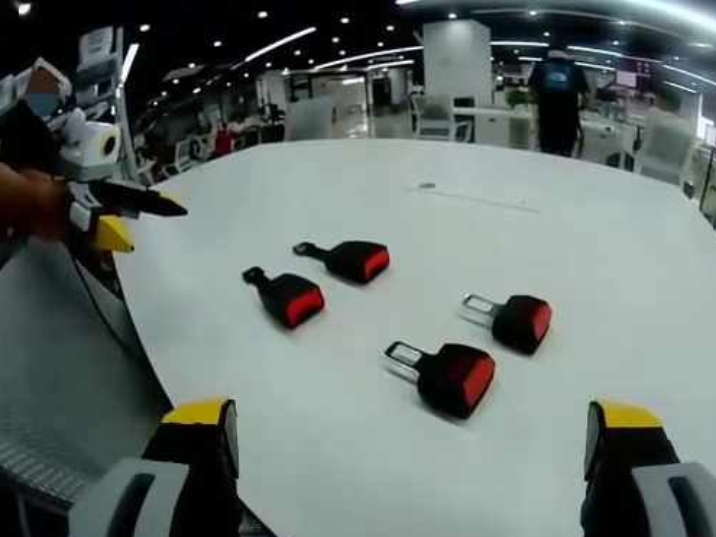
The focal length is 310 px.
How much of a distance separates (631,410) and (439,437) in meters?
0.142

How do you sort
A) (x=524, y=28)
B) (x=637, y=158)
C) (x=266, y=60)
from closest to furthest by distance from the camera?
(x=637, y=158)
(x=524, y=28)
(x=266, y=60)

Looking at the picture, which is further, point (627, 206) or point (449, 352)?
point (627, 206)

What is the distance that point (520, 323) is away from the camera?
9.08 inches

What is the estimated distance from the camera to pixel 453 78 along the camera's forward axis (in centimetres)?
417.7

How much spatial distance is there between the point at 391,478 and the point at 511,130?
3001 millimetres

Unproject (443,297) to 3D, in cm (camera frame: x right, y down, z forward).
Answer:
(9.0, 3.1, 31.7)

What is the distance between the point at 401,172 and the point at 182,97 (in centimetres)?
620.3

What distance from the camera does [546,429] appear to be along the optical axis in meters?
0.167

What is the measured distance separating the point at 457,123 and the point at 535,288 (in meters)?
2.857

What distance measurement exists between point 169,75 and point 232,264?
6615 mm

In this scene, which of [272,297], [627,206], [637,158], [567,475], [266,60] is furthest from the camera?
[266,60]

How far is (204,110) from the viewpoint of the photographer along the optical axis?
5034mm

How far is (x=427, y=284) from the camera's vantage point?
341 mm

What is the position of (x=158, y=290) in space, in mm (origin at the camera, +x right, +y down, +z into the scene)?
(-326, 32, 421)

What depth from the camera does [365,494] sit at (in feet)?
0.514

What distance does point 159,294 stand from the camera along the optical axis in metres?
0.410

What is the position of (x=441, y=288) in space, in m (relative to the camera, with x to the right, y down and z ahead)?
(0.093, 0.022, 0.331)

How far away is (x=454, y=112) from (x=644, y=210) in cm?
264.2

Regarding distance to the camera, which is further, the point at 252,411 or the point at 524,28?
the point at 524,28

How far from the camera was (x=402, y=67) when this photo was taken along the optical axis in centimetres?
495.8

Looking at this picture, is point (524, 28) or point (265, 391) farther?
point (524, 28)

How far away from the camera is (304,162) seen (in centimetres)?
108.1
